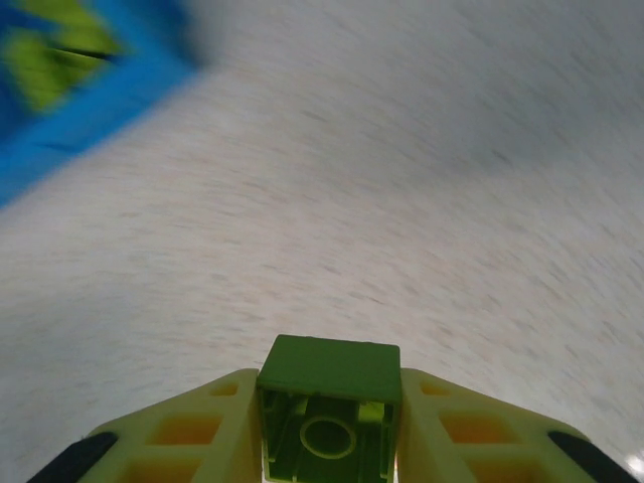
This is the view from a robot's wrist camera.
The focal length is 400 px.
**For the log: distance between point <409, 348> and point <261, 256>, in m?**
The Euclidean distance from point <409, 348> to point <261, 256> measures 0.109 m.

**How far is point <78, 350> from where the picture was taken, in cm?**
The z-distance from the camera to point <78, 350> is 31.3 cm.

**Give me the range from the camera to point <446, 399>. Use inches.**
Measured from the camera, point <446, 399> is 2.9 in away.

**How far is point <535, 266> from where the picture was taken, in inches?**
The z-distance from the camera to point <535, 266> is 8.0 in.

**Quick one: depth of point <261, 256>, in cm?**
The depth of point <261, 256> is 25.9 cm.

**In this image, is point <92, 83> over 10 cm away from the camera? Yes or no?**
yes

